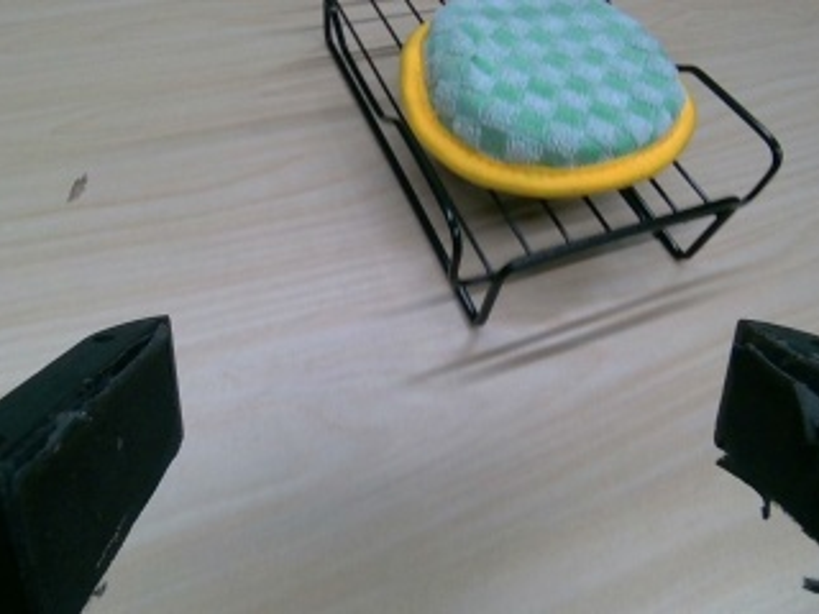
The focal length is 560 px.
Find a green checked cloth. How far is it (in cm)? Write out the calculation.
Pixel: (554, 78)
Opposite edges: (428, 84), (679, 84)
Apparent size = 679 − 428 = 251 px
Actual size ≈ 10.0 cm
Depth = focal length × actual size ÷ apparent size = 560 × 10.0 ÷ 251 = 22.3 cm
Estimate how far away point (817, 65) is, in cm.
34.7
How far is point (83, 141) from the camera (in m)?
0.259
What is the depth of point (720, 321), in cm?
24.1
